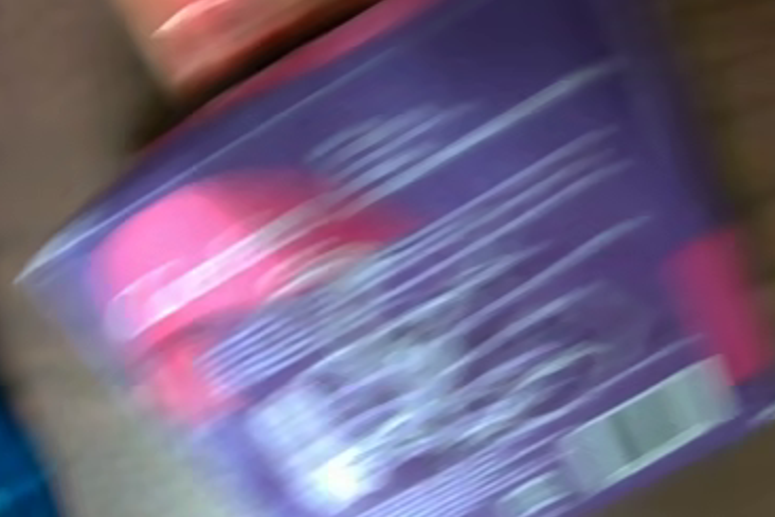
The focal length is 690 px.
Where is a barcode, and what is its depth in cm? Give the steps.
Pixel: (682, 409)
Endpoints: (576, 467), (729, 384)
Apparent size = sqrt((729 - 576)**2 + (467 - 384)**2) = 174 px
Real size ~ 3.9 cm
Distance from the camera = focal length * real size / apparent size = 690 * 3.9 / 174 = 15.5 cm
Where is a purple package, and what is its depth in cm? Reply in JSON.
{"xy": [401, 276], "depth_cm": 13.5}
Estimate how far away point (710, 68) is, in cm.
18.2
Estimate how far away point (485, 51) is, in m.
0.12
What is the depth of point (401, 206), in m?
0.13
